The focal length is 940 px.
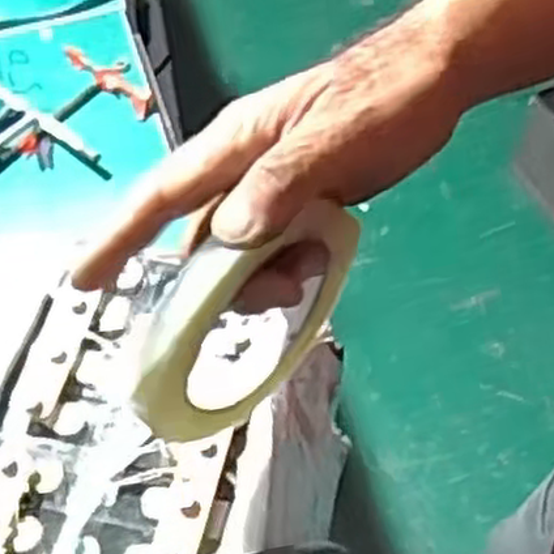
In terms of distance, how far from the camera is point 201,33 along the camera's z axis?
6.646ft

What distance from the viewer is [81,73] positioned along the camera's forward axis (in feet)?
3.051

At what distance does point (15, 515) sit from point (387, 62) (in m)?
0.279

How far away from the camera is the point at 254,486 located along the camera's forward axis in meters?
0.469

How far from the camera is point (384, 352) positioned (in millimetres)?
1610

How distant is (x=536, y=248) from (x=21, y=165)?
112.7cm

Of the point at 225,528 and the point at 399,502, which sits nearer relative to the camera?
the point at 225,528

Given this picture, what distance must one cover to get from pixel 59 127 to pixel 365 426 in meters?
0.838

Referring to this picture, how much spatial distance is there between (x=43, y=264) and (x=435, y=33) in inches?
21.02

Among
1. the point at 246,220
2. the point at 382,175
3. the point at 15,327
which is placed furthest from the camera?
the point at 15,327

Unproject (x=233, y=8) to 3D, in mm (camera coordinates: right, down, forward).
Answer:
(-93, -579, 2079)

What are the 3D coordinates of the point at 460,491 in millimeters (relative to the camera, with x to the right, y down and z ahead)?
(293, 343, 1469)

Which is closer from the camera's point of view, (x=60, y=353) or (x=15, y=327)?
(x=60, y=353)

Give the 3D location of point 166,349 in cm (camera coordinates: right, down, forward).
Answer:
(-4.2, 2.8, 36.5)

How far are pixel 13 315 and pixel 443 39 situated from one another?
54.0cm

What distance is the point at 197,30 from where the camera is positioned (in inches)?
79.79

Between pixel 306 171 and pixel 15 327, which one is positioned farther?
pixel 15 327

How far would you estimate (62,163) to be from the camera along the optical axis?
0.873 metres

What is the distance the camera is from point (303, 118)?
350mm

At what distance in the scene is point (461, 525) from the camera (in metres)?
1.427

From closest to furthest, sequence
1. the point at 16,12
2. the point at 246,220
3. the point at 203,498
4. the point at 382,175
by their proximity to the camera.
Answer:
the point at 246,220 < the point at 382,175 < the point at 203,498 < the point at 16,12

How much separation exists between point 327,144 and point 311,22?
5.946ft

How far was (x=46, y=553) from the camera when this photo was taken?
0.455m
